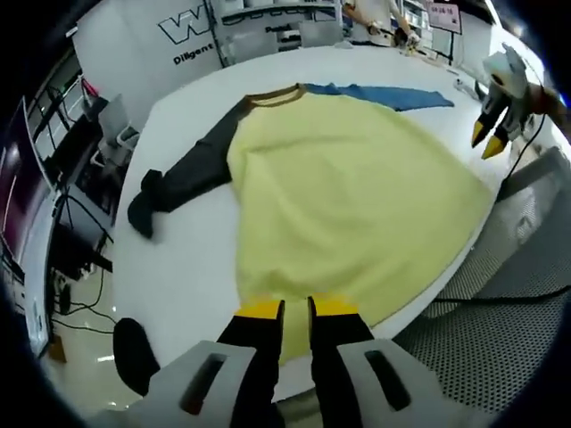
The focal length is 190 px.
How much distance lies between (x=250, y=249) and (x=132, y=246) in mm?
197

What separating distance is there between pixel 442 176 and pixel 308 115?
23.7 centimetres

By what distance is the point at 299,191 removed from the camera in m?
0.206

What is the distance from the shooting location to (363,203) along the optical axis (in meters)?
0.188

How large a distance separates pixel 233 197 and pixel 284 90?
291 mm

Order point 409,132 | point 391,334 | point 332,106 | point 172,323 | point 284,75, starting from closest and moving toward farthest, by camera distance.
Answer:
point 391,334
point 172,323
point 409,132
point 332,106
point 284,75

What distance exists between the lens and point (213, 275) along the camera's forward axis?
17.1cm

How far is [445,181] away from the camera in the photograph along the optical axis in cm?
18.8

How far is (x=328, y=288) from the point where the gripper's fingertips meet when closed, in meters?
0.045

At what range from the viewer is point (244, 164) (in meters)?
0.233

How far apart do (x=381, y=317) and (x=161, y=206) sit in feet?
0.974

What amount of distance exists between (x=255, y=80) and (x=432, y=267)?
63.1 centimetres

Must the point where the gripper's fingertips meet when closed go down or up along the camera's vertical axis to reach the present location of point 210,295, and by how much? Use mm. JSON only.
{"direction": "down", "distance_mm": 29}

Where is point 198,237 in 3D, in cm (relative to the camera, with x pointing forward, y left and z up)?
(19.7, 10.4, -2.7)

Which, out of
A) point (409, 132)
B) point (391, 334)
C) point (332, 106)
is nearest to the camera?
point (391, 334)

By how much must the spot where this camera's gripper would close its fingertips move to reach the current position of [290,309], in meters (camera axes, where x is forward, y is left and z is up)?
(0.020, -0.003, -0.030)

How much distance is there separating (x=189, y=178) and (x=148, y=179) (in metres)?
0.068

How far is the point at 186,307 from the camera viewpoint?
0.155 metres

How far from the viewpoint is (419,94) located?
0.344 metres

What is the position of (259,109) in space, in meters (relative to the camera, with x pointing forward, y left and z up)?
(0.328, 0.060, 0.205)

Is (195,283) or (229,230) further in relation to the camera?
(229,230)

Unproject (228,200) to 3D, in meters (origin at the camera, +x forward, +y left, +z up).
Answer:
(0.219, 0.073, 0.016)

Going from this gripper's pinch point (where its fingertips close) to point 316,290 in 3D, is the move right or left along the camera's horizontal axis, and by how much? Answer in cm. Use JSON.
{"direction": "right", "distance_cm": 2.5}

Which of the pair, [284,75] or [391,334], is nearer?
[391,334]

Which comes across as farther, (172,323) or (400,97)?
(400,97)

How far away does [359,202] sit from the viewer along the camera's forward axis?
0.620ft

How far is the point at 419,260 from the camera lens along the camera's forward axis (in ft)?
0.483
